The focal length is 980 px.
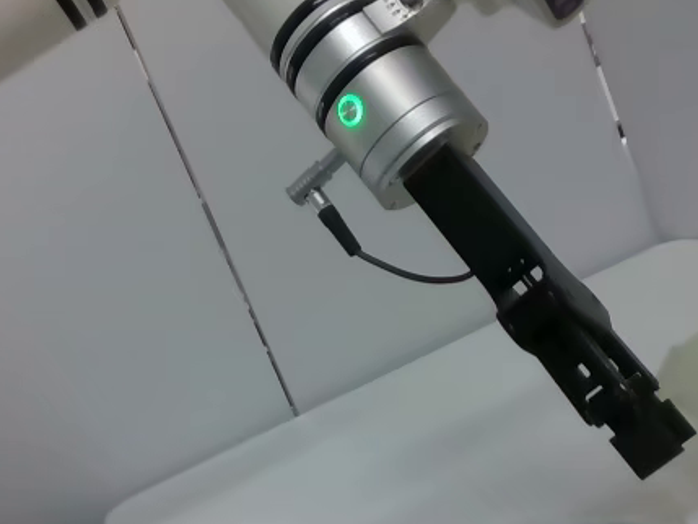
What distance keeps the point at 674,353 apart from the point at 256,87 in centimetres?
45.5

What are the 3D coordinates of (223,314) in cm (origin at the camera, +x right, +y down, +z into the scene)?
(-11.1, 4.7, 87.1)

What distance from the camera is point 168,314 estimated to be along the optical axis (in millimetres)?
858

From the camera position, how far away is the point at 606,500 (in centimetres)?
51.4

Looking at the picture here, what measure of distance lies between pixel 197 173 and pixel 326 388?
228 mm

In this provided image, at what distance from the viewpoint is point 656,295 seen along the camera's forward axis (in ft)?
2.66

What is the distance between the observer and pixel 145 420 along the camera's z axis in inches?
34.02

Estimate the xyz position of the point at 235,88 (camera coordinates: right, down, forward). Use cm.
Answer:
(-9.7, -14.7, 84.7)

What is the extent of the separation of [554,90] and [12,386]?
547 millimetres

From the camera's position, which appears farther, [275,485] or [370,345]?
[370,345]

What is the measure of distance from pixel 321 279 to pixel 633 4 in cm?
35.8

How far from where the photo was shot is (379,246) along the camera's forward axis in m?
0.90

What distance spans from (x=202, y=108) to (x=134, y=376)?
0.24m

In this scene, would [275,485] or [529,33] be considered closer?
[275,485]

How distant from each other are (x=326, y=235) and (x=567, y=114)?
25.3cm

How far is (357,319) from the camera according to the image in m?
0.90

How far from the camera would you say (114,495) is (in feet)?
2.83

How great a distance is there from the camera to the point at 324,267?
88.9 centimetres

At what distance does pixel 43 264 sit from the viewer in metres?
0.83

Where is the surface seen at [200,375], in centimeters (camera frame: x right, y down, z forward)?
(-13.2, 10.1, 87.2)
